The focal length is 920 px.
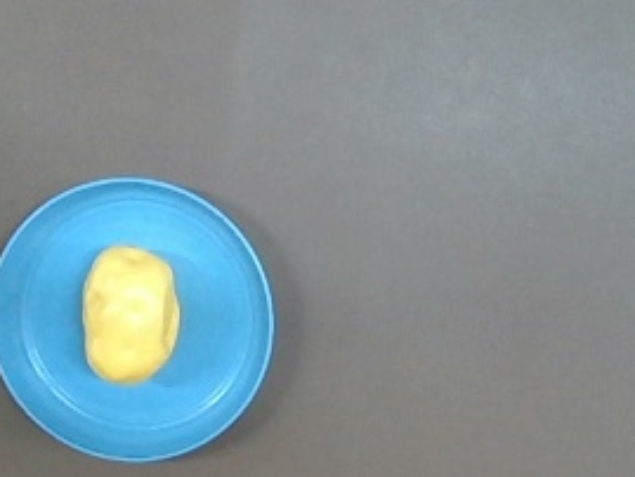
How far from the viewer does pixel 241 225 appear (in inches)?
25.22

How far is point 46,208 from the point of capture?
624mm

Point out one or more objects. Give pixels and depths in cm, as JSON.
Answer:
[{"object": "potato", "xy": [131, 312], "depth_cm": 58.8}, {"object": "plate", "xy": [234, 345], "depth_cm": 63.7}]

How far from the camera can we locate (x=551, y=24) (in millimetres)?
631

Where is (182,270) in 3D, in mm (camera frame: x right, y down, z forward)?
(-94, 23, 636)

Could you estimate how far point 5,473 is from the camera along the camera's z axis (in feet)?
2.143

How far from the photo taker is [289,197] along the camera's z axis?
63.9 centimetres

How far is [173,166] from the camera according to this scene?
63.9cm

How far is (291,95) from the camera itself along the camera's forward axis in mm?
635

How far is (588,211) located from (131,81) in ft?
1.073

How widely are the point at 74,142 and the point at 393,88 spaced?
22.2cm

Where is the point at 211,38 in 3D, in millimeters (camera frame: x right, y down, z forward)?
(-72, -134, 633)

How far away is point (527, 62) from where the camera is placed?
633 mm

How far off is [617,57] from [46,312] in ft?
1.406

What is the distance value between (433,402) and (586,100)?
0.233m
